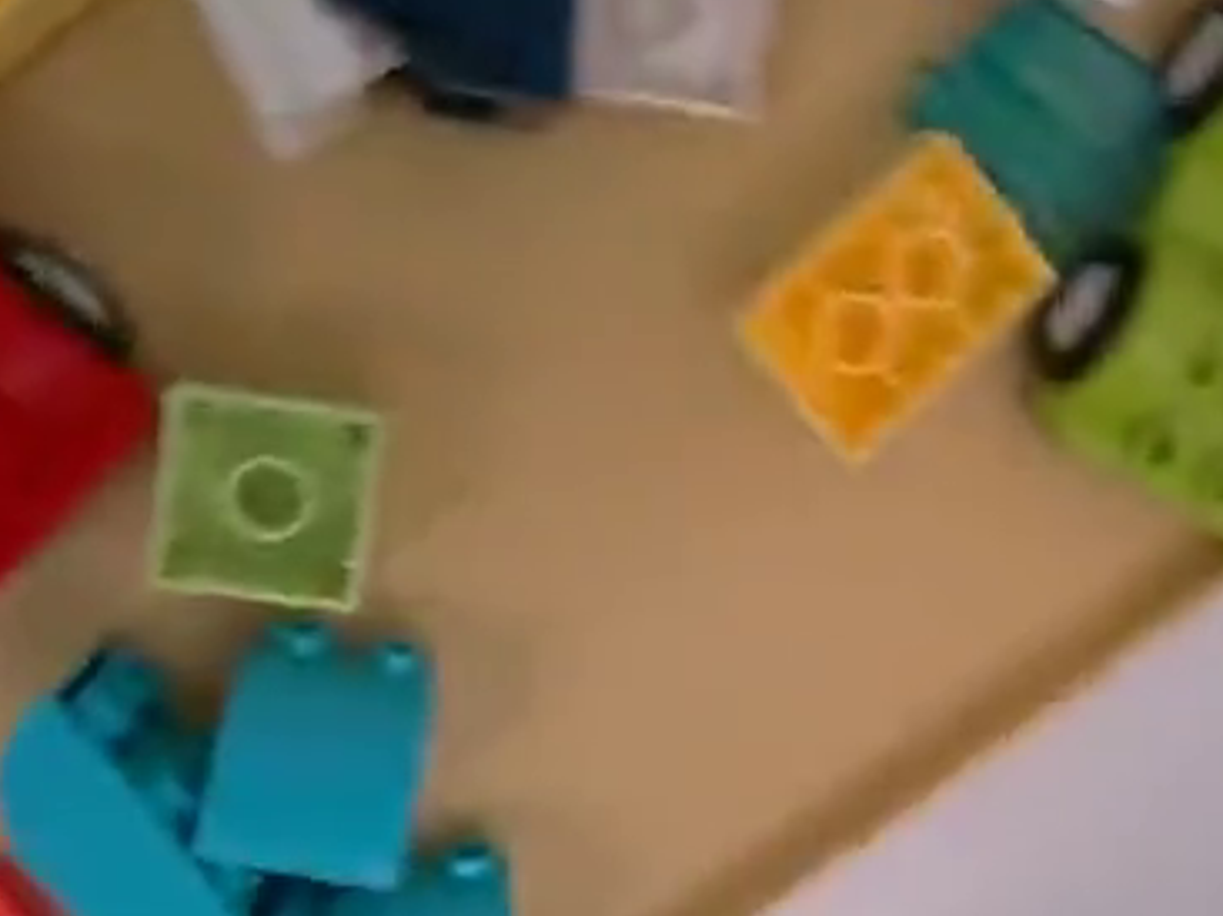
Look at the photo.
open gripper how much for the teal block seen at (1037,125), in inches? Around 1.6 inches, I'd say.
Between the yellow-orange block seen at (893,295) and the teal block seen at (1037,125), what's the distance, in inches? Approximately 1.6 inches.
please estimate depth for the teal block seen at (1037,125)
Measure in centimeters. About 22.4 centimeters.
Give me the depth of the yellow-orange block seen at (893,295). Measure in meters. It's about 0.218 meters away.
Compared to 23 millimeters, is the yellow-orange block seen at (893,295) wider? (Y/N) Y
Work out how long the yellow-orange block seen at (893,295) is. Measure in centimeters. I make the yellow-orange block seen at (893,295) about 4.9 centimeters.
